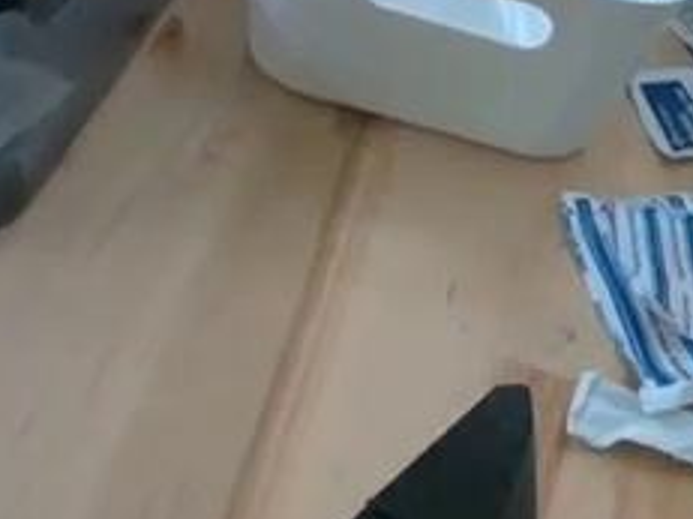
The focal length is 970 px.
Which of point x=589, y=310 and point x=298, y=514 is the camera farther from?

Point x=589, y=310 sits farther back.

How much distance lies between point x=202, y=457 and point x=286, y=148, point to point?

~0.104m

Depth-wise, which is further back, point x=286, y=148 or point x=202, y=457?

Point x=286, y=148 is more distant.

